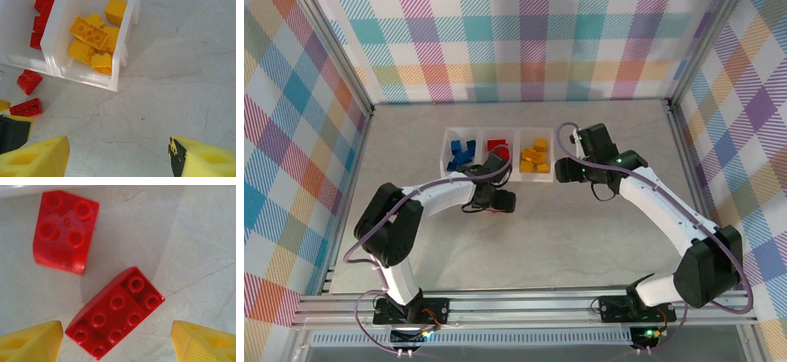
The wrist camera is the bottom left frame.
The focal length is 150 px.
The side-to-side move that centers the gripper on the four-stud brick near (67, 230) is 1 in left.
